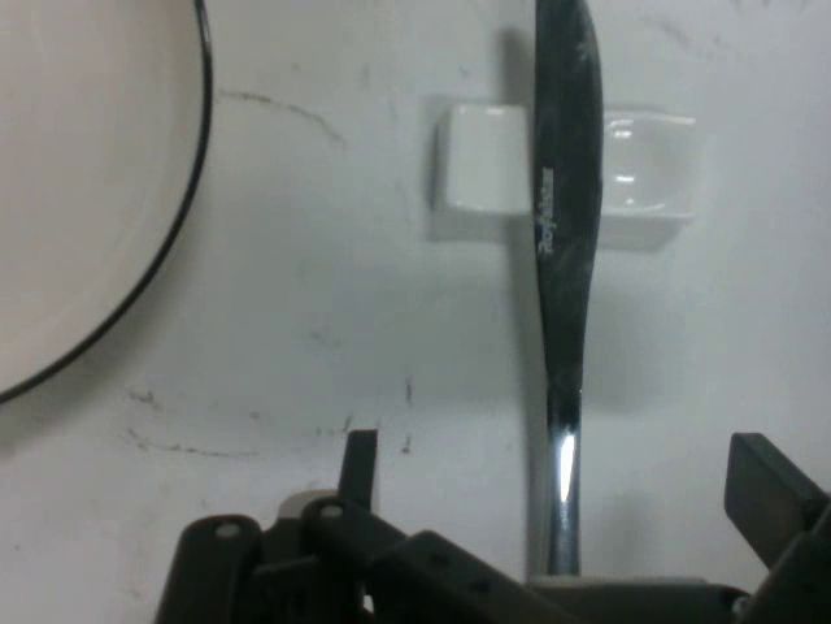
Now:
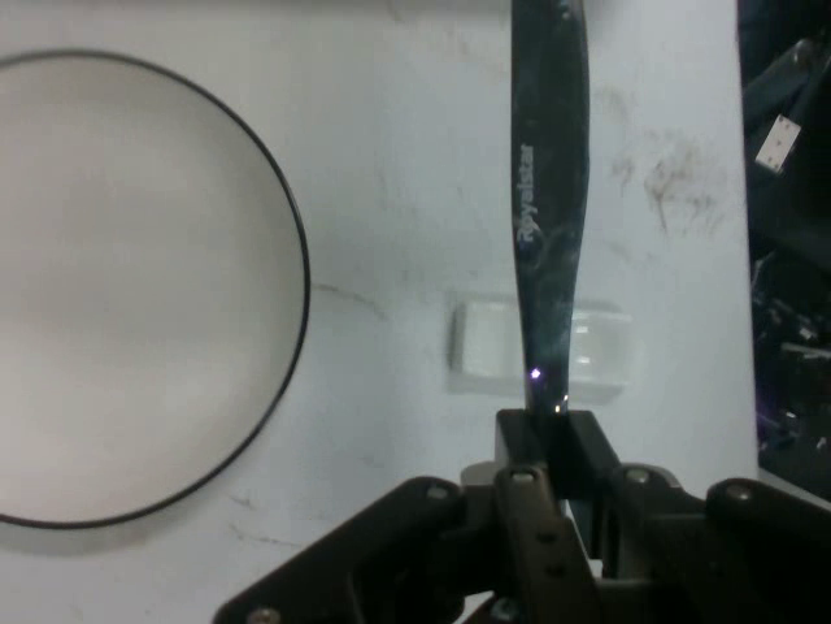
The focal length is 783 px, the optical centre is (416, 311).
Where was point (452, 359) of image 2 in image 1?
[434, 193]
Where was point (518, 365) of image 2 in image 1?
[524, 192]
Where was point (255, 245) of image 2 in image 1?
[143, 28]
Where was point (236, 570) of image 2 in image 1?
[139, 490]
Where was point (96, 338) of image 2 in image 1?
out of view
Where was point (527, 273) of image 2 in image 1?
moved
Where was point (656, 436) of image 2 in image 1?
[725, 297]
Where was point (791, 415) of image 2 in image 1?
out of view
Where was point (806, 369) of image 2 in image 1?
out of view
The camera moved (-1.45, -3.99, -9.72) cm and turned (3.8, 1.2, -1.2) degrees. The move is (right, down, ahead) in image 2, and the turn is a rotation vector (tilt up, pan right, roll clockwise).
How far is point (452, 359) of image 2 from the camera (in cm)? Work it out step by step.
In image 1: (434, 193)
Lens distortion: small
Without the rotation = (434, 193) rotated by (-3.8, -1.2, 1.2) degrees = (419, 246)
Shift in y = 246 - 359 = -113 px
Pixels from centre = 246 - 311 = -65 px
Depth = (focal length * move down - pixels from centre * move ahead) / shift = (783 * (-3.99) - (-65) * (-9.72)) / (-113) = (-3124.17 - 631.8) / (-113) = -3755.97 / (-113) = 33.2 cm
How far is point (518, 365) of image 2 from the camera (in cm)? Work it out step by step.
In image 1: (524, 192)
Lens distortion: small
Without the rotation = (524, 192) rotated by (-3.8, -1.2, 1.2) degrees = (508, 247)
Shift in y = 247 - 365 = -118 px
Pixels from centre = 247 - 311 = -64 px
Depth = (focal length * move down - pixels from centre * move ahead) / shift = (783 * (-3.99) - (-64) * (-9.72)) / (-118) = (-3124.17 - 622.08) / (-118) = -3746.25 / (-118) = 31.7 cm
